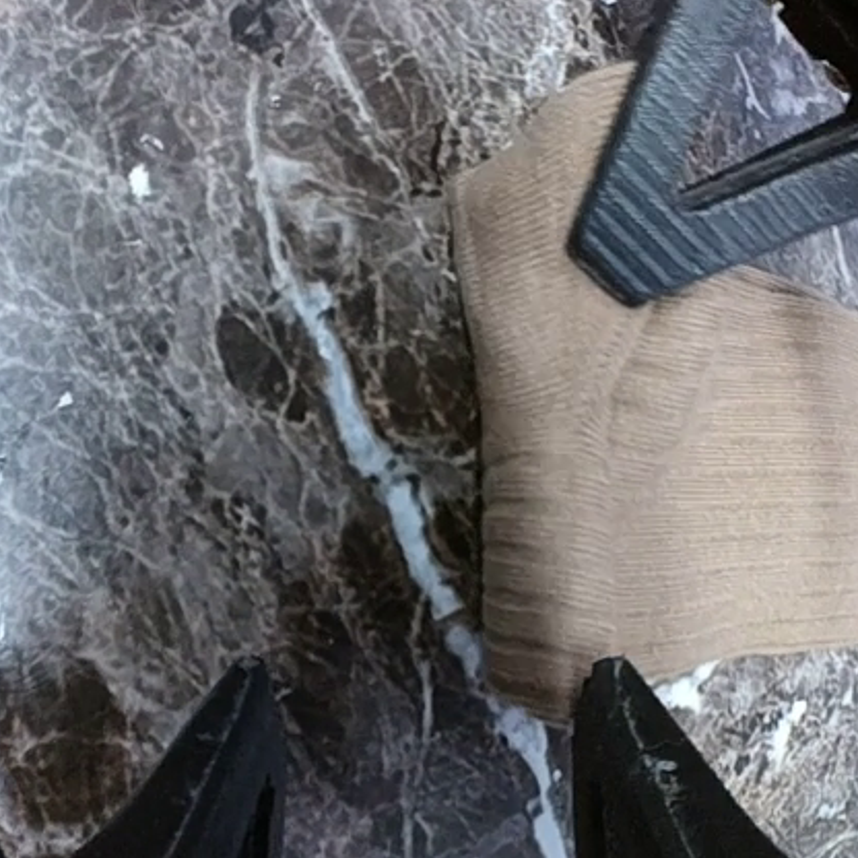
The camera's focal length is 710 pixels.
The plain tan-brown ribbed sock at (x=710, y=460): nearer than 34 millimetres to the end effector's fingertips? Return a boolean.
False
